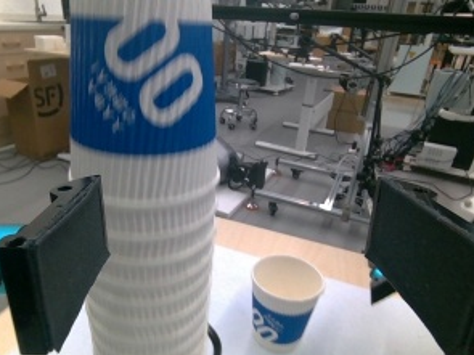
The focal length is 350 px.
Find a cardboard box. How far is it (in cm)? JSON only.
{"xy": [36, 95], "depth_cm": 221.5}
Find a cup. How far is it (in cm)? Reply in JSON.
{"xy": [290, 283], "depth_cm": 40.3}
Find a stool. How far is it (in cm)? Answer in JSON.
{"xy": [232, 114], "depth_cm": 340.8}
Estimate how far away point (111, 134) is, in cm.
14.2
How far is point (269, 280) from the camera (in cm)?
40.3
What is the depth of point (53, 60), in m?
2.22
